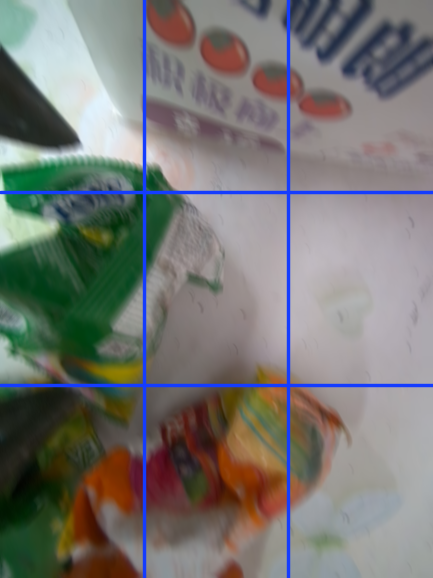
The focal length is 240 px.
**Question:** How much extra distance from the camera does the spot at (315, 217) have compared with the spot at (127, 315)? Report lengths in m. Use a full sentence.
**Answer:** The spot at (315, 217) is more remote from the camera than the spot at (127, 315) by 0.08 m.

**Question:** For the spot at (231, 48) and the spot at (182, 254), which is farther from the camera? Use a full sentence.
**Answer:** Of the spot at (231, 48) and the spot at (182, 254), the camera is farther from the spot at (182, 254).

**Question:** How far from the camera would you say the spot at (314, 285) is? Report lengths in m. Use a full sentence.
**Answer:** The photo places the spot at (314, 285) at a depth of 0.18 m.

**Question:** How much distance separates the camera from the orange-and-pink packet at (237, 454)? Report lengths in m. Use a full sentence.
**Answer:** The camera is separated from the orange-and-pink packet at (237, 454) by 0.11 m.

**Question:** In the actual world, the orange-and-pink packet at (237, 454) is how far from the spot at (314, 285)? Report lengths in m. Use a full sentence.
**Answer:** The spot at (314, 285) lies at a distance from the orange-and-pink packet at (237, 454) of about 0.11 m.

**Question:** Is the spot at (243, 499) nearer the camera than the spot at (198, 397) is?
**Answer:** Yes

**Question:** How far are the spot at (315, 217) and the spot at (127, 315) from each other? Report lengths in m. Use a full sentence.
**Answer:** Going straight from the spot at (315, 217) to the spot at (127, 315) covers 0.14 m.

